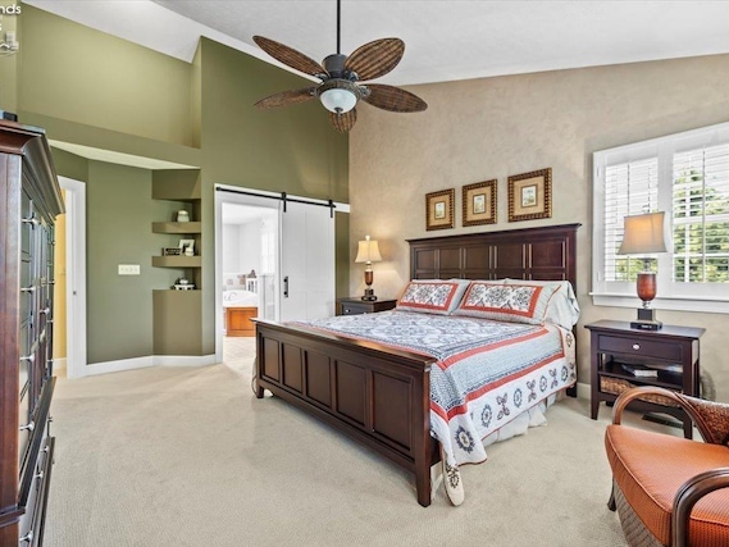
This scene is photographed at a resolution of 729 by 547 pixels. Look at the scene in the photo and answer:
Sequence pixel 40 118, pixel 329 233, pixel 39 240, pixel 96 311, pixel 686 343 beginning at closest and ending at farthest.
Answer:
pixel 39 240 → pixel 686 343 → pixel 40 118 → pixel 96 311 → pixel 329 233

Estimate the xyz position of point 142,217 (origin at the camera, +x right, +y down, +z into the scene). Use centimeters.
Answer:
(-269, -69, 465)

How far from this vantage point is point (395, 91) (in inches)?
105

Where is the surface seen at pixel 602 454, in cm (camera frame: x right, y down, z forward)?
(149, 113, 235)

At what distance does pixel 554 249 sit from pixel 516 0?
2.09 m

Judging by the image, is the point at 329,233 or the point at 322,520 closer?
the point at 322,520

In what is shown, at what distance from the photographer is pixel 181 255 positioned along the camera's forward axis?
4.73 meters

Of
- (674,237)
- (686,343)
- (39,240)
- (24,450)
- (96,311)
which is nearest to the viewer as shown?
(24,450)

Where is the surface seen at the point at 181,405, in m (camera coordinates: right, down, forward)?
(-1.58, 1.14, 3.30)

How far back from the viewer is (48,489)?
6.27 ft

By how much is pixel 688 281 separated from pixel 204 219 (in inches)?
190

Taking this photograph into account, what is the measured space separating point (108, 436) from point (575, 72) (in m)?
4.87

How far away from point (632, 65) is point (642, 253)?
167cm

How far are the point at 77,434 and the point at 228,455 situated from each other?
120cm

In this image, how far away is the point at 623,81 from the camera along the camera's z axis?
3217 millimetres

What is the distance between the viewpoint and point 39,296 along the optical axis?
1.66 metres

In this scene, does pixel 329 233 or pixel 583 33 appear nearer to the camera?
pixel 583 33

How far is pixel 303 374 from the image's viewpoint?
290cm

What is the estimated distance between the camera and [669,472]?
1.33 metres

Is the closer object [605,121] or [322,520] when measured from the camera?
[322,520]

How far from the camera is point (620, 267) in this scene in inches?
129

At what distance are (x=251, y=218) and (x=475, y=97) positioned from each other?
234 inches

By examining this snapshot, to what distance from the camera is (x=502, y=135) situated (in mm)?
4029
